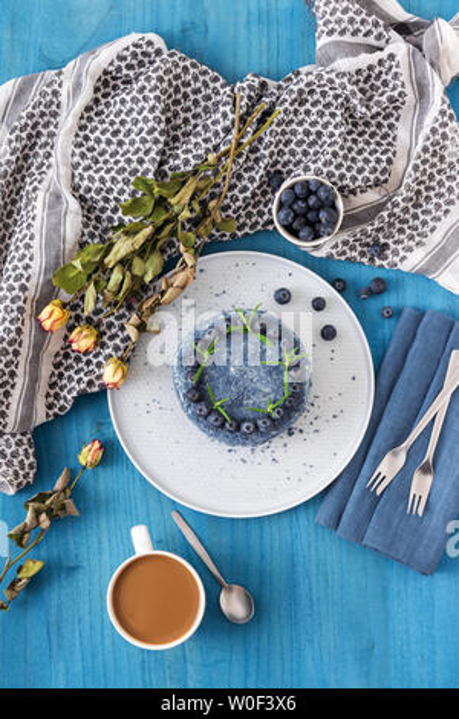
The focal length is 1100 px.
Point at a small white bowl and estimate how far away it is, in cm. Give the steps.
Location: (289, 234)
Edges: (302, 175), (311, 247)
Apparent size = √((311 - 302)² + (247 - 175)²) = 73 px
True size ≈ 6.7 cm
Distance = focal length × true size / apparent size = 1100 × 6.7 / 73 = 101.0 cm
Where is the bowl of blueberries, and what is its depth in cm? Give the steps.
Location: (308, 210)
Edges: (279, 173), (323, 242)
Apparent size = √((323 - 279)² + (242 - 173)²) = 82 px
True size ≈ 7.5 cm
Distance = focal length × true size / apparent size = 1100 × 7.5 / 82 = 100.6 cm
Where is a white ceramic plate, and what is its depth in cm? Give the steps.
Location: (283, 453)
Edges: (170, 496), (338, 297)
Apparent size = √((338 - 170)² + (496 - 297)²) = 260 px
True size ≈ 25.0 cm
Distance = focal length × true size / apparent size = 1100 × 25.0 / 260 = 105.8 cm
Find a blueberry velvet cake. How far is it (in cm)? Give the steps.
Location: (242, 377)
Edges: (173, 378), (309, 375)
Apparent size = √((309 - 173)² + (378 - 375)²) = 136 px
True size ≈ 12.6 cm
Distance = focal length × true size / apparent size = 1100 × 12.6 / 136 = 101.9 cm
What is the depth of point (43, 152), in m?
1.049
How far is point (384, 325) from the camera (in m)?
1.079
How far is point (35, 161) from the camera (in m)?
1.051
